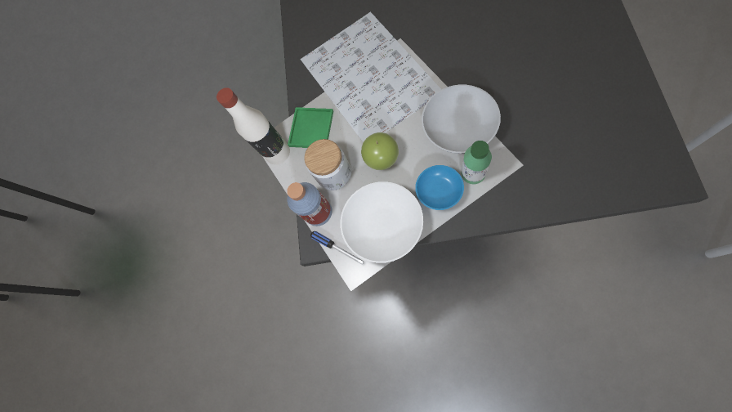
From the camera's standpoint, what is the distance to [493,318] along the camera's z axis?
1373 millimetres

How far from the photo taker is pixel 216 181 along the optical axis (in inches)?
68.54

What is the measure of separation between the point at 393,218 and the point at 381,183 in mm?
76

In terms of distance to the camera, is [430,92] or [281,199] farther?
[281,199]

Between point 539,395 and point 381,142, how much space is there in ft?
3.563

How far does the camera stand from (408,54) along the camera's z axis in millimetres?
880

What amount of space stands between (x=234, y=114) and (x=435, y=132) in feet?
1.317

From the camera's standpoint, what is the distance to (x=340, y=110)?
867 millimetres

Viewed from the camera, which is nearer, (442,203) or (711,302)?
(442,203)

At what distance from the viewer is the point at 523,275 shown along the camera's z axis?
139.7cm

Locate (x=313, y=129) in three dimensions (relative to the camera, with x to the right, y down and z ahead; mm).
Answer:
(-120, -174, 861)

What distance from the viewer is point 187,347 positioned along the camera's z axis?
1535mm

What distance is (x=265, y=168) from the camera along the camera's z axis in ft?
5.628

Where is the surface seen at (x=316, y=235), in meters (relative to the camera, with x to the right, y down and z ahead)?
(-0.101, 0.061, 0.772)

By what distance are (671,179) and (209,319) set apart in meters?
1.567

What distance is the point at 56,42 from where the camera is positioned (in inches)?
86.41

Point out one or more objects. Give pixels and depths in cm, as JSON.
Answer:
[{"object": "bowl", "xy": [381, 221], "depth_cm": 76.9}, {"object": "bottle", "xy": [309, 203], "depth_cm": 69.3}]

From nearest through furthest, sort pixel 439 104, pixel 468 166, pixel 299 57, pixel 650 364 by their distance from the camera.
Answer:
pixel 468 166
pixel 439 104
pixel 299 57
pixel 650 364
